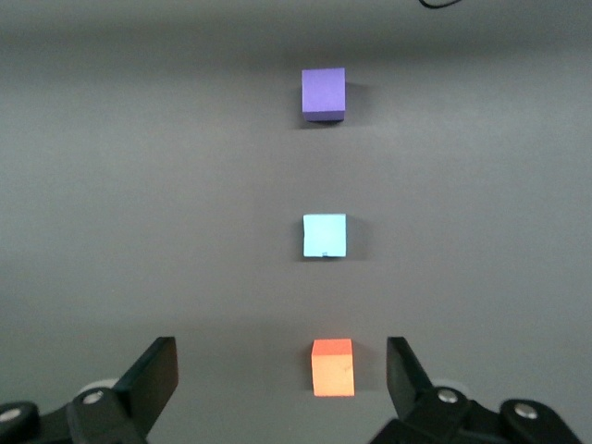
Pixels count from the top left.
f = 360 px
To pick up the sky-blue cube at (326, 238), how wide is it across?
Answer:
6.2 centimeters.
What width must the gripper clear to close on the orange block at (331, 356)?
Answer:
5.9 centimeters.
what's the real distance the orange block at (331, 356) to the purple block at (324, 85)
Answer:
39.0 centimeters.
